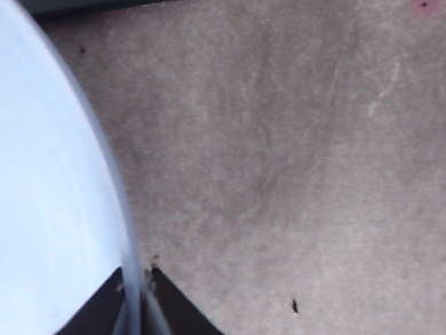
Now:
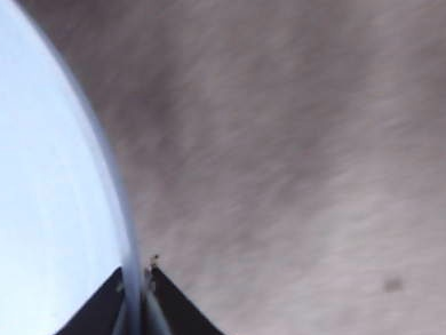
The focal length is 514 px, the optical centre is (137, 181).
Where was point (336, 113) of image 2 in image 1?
[239, 160]
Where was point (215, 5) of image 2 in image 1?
[138, 72]
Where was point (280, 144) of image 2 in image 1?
[197, 188]
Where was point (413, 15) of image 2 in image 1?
[293, 77]
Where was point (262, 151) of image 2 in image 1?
[182, 195]
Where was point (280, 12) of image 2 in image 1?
[190, 76]
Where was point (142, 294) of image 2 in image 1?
on the gripper
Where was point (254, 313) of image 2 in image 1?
out of view
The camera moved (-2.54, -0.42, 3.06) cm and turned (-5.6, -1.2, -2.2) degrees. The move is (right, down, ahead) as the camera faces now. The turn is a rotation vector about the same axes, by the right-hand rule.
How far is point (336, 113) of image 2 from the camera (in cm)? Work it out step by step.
In image 1: (239, 160)
Lens distortion: small
Without the rotation = (239, 160) rotated by (5.6, 1.2, 2.2) degrees = (253, 113)
Shift in x = 253 - 336 = -83 px
Pixels from centre = 253 - 137 = 116 px
Depth = (focal length * move right - pixels from centre * move ahead) / shift = (514 * (-2.54) - 116 * 3.06) / (-83) = (-1305.56 - 354.96) / (-83) = -1660.52 / (-83) = 20.0 cm
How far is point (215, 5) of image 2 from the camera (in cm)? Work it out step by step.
In image 1: (138, 72)
Lens distortion: small
Without the rotation = (138, 72) rotated by (5.6, 1.2, 2.2) degrees = (154, 19)
Shift in x = 154 - 215 = -61 px
Pixels from centre = 154 - 137 = 17 px
Depth = (focal length * move right - pixels from centre * move ahead) / shift = (514 * (-2.54) - 17 * 3.06) / (-61) = (-1305.56 - 52.02) / (-61) = -1357.58 / (-61) = 22.3 cm
